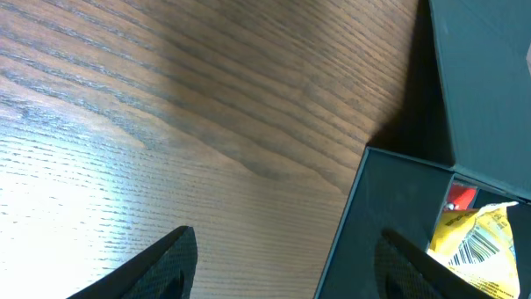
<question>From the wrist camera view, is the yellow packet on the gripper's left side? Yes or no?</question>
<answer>No</answer>
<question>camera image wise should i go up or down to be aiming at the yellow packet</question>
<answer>Down</answer>
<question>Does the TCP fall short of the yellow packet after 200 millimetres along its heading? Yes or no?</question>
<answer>No</answer>
